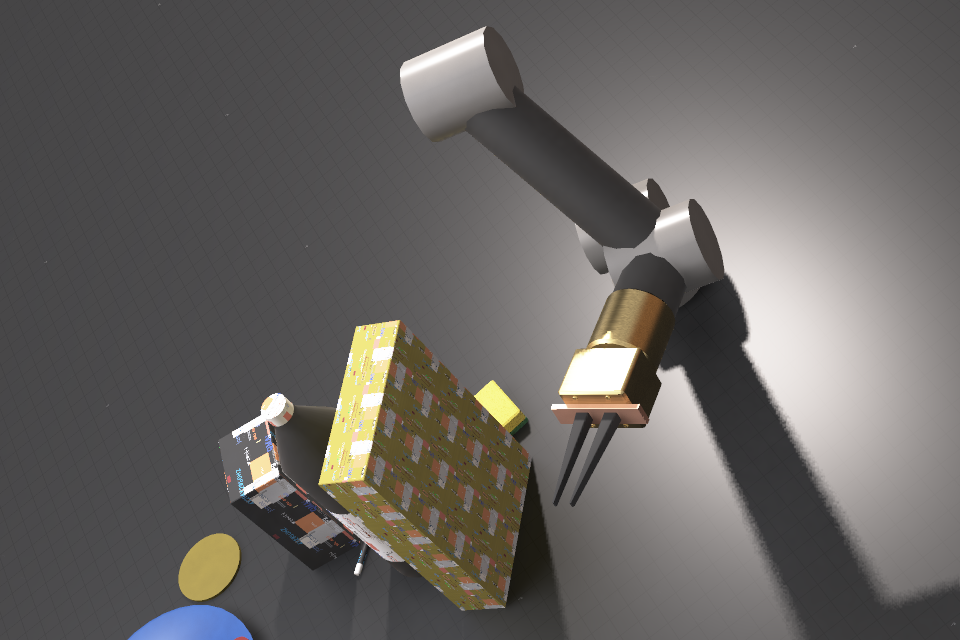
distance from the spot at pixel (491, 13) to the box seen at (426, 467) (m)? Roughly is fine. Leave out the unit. 0.9
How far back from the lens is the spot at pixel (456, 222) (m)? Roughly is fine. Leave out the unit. 2.5
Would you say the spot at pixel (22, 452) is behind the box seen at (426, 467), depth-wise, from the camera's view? yes
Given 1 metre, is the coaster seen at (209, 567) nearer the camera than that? no
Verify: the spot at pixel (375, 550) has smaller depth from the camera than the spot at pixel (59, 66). yes
